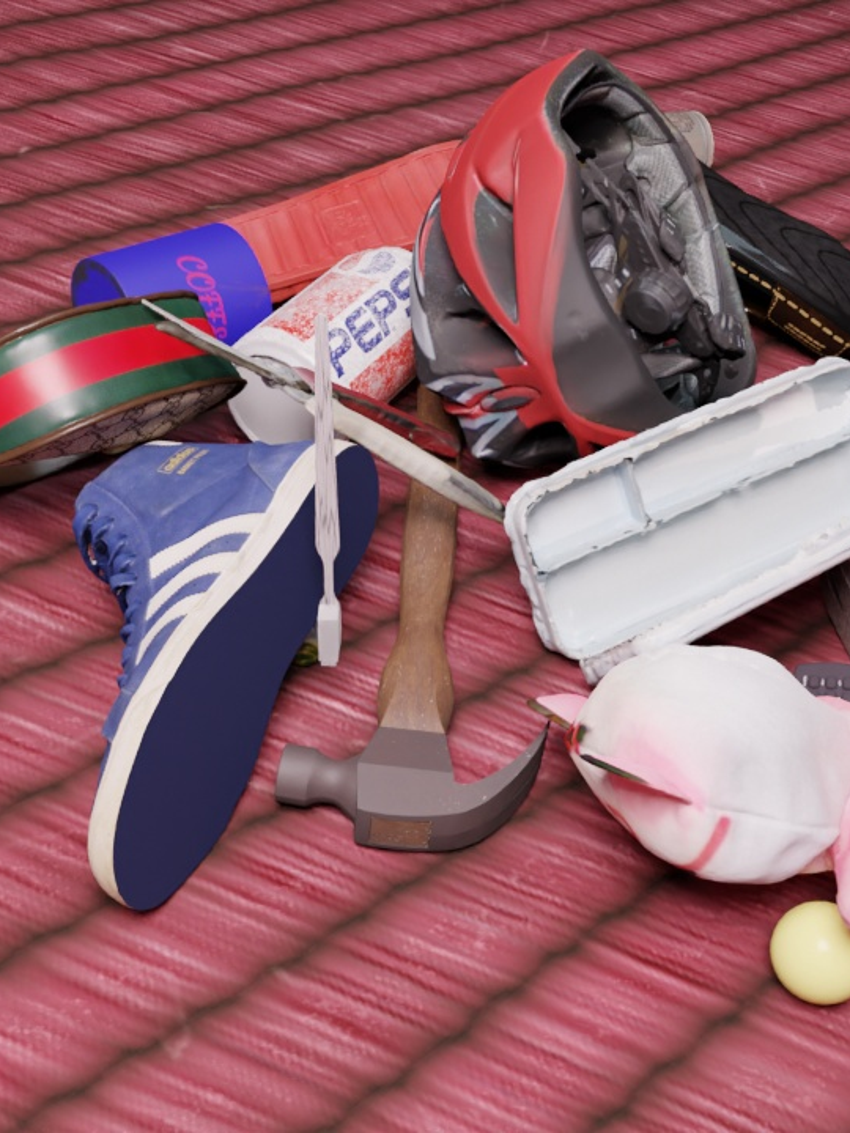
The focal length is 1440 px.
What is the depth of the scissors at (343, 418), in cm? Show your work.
Edge pixels: (146, 299), (504, 510)
Physical size parallel to the image plane ≈ 20.0 cm
Size in the image = √((504 − 146)² + (510 − 299)²) = 416 px
Distance from the camera = focal length × physical size ÷ size in the image = 1440 × 20.0 ÷ 416 = 69.2 cm
